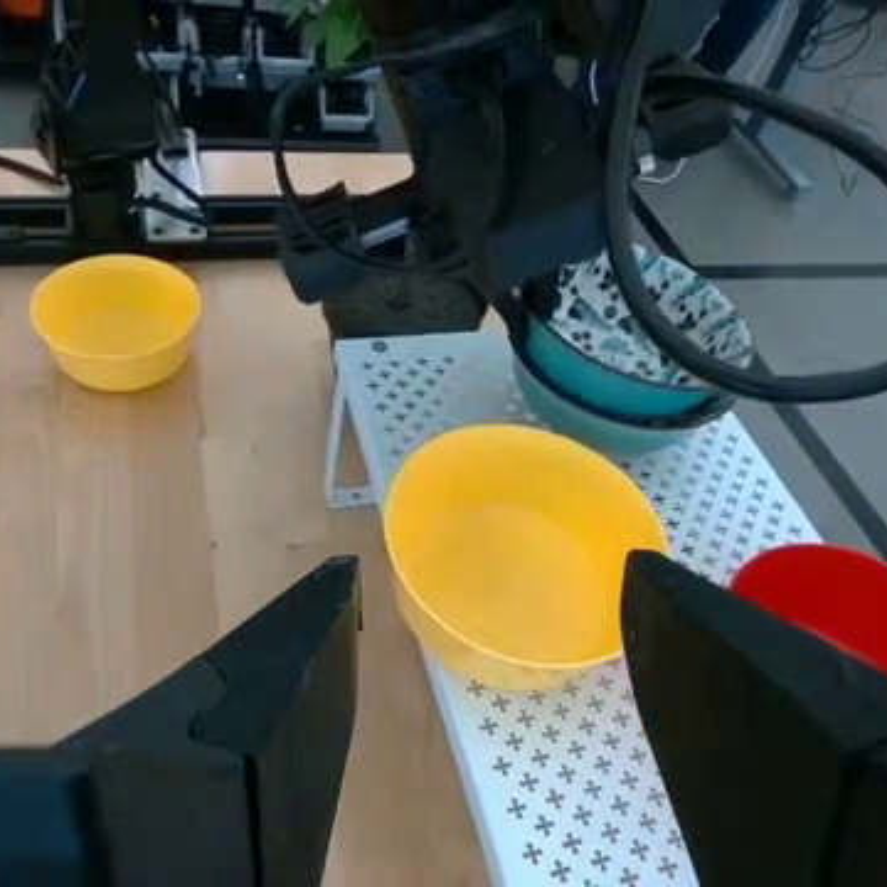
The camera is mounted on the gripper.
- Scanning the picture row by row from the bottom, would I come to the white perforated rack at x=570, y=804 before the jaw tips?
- Yes.
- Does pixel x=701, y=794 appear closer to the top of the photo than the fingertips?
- No.
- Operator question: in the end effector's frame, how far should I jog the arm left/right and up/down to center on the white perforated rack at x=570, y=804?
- The sideways and vertical offset from the gripper's axis to the white perforated rack at x=570, y=804 is 5.0 centimetres right and 17.4 centimetres down.
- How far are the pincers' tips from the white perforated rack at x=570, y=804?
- The distance separating the white perforated rack from the fingertips is 22.7 centimetres.
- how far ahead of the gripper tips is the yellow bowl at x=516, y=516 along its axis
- In the pointing direction, the distance still to close between the jaws and the yellow bowl at x=516, y=516 is 24.8 centimetres.
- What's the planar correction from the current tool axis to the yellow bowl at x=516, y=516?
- The alignment correction needed for the yellow bowl at x=516, y=516 in the tool frame is 4.0 centimetres right and 10.7 centimetres down.
